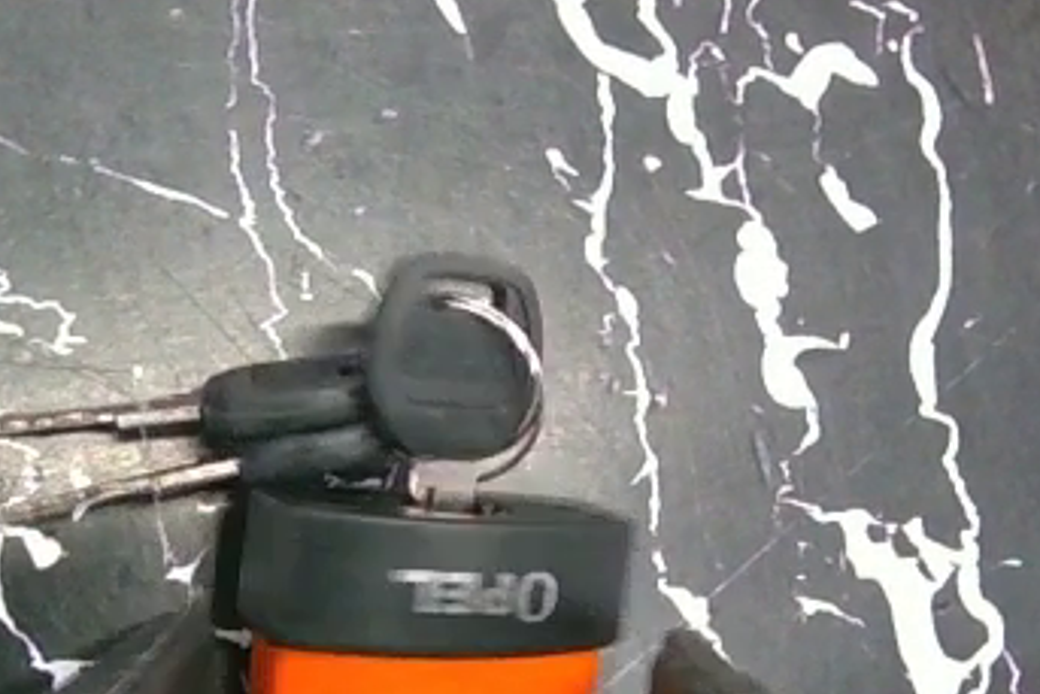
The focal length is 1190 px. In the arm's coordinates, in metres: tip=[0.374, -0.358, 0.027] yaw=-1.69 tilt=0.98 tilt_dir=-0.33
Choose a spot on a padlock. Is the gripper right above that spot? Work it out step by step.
Padlock: at (429, 643)
Spot straight below the gripper: (421, 652)
Offset right in the image ≈ -0.003 m
Offset up in the image ≈ 0.002 m
Image right, in the arm's axes = (cos(yaw), sin(yaw)) = (cos(-1.69), sin(-1.69)) = (-0.119, -0.993)
Image up, in the arm's axes = (-sin(yaw), cos(yaw)) = (0.993, -0.119)
Move = offset right × image right + offset up × image up = -0.003 × (-0.119, -0.993) + 0.002 × (0.993, -0.119) = (0.002, 0.003) m
Goal = tip + move = (0.374, -0.358) + (0.002, 0.003) = (0.376, -0.355) m
Length of the move = √(0.002² + 0.003²) = 0.004 m
Lined up (within 0.02 m)? 0.004 < 0.02, so yes
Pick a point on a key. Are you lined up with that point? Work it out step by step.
Key: at (298, 395)
Spot straight below the gripper: (421, 652)
Offset right in the image ≈ -0.016 m
Offset up in the image ≈ 0.031 m
Image right, in the arm's axes = (cos(yaw), sin(yaw)) = (cos(-1.69), sin(-1.69)) = (-0.119, -0.993)
Image up, in the arm's axes = (-sin(yaw), cos(yaw)) = (0.993, -0.119)
Move = offset right × image right + offset up × image up = -0.016 × (-0.119, -0.993) + 0.031 × (0.993, -0.119) = (0.033, 0.012) m
Goal = tip + move = (0.374, -0.358) + (0.033, 0.012) = (0.407, -0.346) m
Length of the move = √(0.033² + 0.012²) = 0.035 m
Lined up (within 0.02 m)? 0.035 ≥ 0.02, so no
